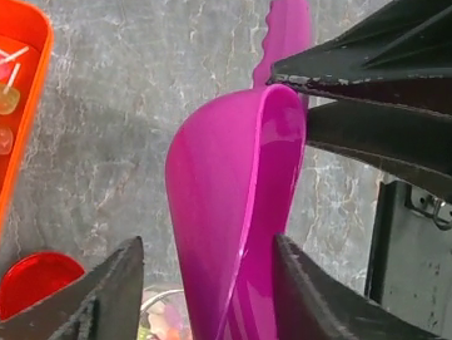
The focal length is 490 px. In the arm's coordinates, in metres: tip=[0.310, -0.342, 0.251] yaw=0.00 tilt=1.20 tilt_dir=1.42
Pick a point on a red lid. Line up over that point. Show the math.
Red lid: at (41, 272)
Going straight down, the gripper lands at: (205, 247)
Gap right in the image ≈ -0.043 m
Gap up in the image ≈ 0.017 m, ignoring height (the point only appears below the landing spot because of the viewpoint)
Image right, in the arm's axes = (cos(yaw), sin(yaw)) = (cos(0.00), sin(0.00)) = (1.000, 0.000)
Image up, in the arm's axes = (-sin(yaw), cos(yaw)) = (0.000, 1.000)
Move = gap right × image right + gap up × image up = -0.043 × (1.000, 0.000) + 0.017 × (0.000, 1.000) = (-0.043, 0.017) m
Target = tip + move = (0.310, -0.342) + (-0.043, 0.017) = (0.267, -0.325) m
Distance to move = √((-0.043)² + 0.017²) = 0.046 m
Lined up before moving (within 0.02 m)? 0.046 ≥ 0.02, so no
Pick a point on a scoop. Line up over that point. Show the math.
Scoop: at (233, 164)
Going straight down, the gripper lands at: (205, 247)
Gap right in the image ≈ 0.004 m
Gap up in the image ≈ 0.022 m
Image right, in the arm's axes = (cos(yaw), sin(yaw)) = (cos(0.00), sin(0.00)) = (1.000, 0.000)
Image up, in the arm's axes = (-sin(yaw), cos(yaw)) = (0.000, 1.000)
Move = gap right × image right + gap up × image up = 0.004 × (1.000, 0.000) + 0.022 × (0.000, 1.000) = (0.004, 0.022) m
Target = tip + move = (0.310, -0.342) + (0.004, 0.022) = (0.314, -0.320) m
Distance to move = √(0.004² + 0.022²) = 0.022 m
Lined up before moving (within 0.02 m)? 0.022 ≥ 0.02, so no
